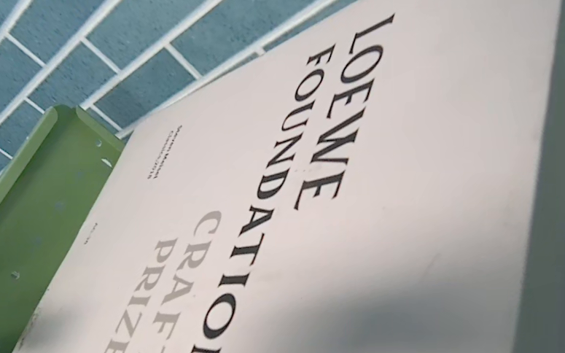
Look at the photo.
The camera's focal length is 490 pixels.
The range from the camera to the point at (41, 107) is 50.0 cm.
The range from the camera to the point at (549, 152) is 11.1 cm.
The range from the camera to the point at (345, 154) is 15.9 cm.
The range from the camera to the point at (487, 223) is 10.4 cm.
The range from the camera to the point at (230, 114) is 23.7 cm.
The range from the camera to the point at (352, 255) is 13.1 cm.
